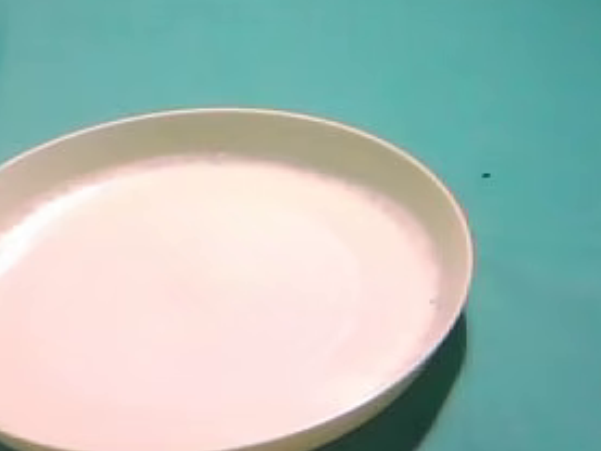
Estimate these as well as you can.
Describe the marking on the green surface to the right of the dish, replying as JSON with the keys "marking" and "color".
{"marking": "small speck", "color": "black"}
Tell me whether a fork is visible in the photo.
No, there isn't one.
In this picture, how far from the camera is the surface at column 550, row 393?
31.5 centimetres.
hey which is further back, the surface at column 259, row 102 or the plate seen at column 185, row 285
The surface at column 259, row 102.
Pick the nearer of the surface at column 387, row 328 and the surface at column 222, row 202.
The surface at column 387, row 328.
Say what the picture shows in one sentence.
A shallow, pale round dish with a raised rim sits on a plain green surface, partly cut off by the left and bottom edges of the picture.
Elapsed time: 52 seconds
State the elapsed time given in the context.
The elapsed time is 52 seconds.
